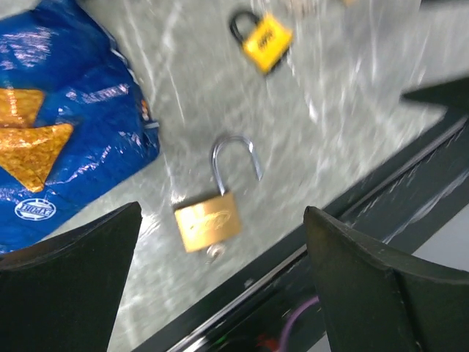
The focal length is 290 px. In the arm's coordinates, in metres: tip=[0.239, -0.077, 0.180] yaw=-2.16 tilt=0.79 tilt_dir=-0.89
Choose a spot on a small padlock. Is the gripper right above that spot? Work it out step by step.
Small padlock: pixel (266, 45)
Where the gripper would land: (183, 173)
Offset right in the picture ≈ 0.081 m
Offset up in the picture ≈ 0.133 m
Picture right, in the arm's axes = (cos(yaw), sin(yaw)) = (cos(-2.16), sin(-2.16)) = (-0.556, -0.831)
Picture up, in the arm's axes = (-sin(yaw), cos(yaw)) = (0.831, -0.556)
Move = offset right × picture right + offset up × picture up = 0.081 × (-0.556, -0.831) + 0.133 × (0.831, -0.556) = (0.065, -0.141) m
Target = tip + move = (0.239, -0.077) + (0.065, -0.141) = (0.304, -0.218) m
Length of the move = √(0.065² + (-0.141)²) = 0.155 m
Lined up (within 0.02 m)? 0.155 ≥ 0.02, so no
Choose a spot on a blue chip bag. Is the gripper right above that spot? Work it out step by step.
Blue chip bag: pixel (56, 51)
Where the gripper would land: (183, 173)
Offset right in the picture ≈ -0.107 m
Offset up in the picture ≈ 0.106 m
Picture right, in the arm's axes = (cos(yaw), sin(yaw)) = (cos(-2.16), sin(-2.16)) = (-0.556, -0.831)
Picture up, in the arm's axes = (-sin(yaw), cos(yaw)) = (0.831, -0.556)
Move = offset right × picture right + offset up × picture up = -0.107 × (-0.556, -0.831) + 0.106 × (0.831, -0.556) = (0.148, 0.030) m
Target = tip + move = (0.239, -0.077) + (0.148, 0.030) = (0.387, -0.047) m
Length of the move = √(0.148² + 0.030²) = 0.151 m
Lined up (within 0.02 m)? 0.151 ≥ 0.02, so no
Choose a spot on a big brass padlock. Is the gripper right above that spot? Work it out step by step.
Big brass padlock: pixel (207, 223)
Where the gripper would land: (183, 173)
Offset right in the picture ≈ 0.024 m
Offset up in the picture ≈ -0.054 m
Picture right, in the arm's axes = (cos(yaw), sin(yaw)) = (cos(-2.16), sin(-2.16)) = (-0.556, -0.831)
Picture up, in the arm's axes = (-sin(yaw), cos(yaw)) = (0.831, -0.556)
Move = offset right × picture right + offset up × picture up = 0.024 × (-0.556, -0.831) + (-0.054) × (0.831, -0.556) = (-0.058, 0.010) m
Target = tip + move = (0.239, -0.077) + (-0.058, 0.010) = (0.181, -0.067) m
Length of the move = √((-0.058)² + 0.010²) = 0.059 m
Lined up (within 0.02 m)? 0.059 ≥ 0.02, so no
